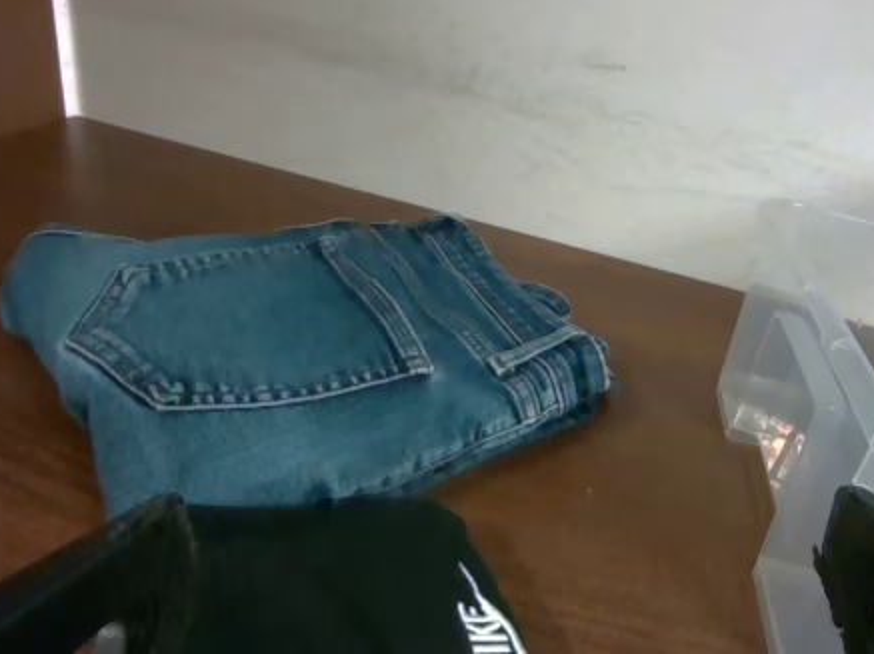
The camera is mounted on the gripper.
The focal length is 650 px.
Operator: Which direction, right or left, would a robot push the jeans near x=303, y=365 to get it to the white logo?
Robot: right
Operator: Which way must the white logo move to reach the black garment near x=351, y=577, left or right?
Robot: left
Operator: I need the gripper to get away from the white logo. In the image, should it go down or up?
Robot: up
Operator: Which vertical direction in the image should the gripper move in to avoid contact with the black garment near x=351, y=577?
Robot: up
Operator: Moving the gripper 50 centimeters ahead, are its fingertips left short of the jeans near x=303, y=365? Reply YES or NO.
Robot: NO
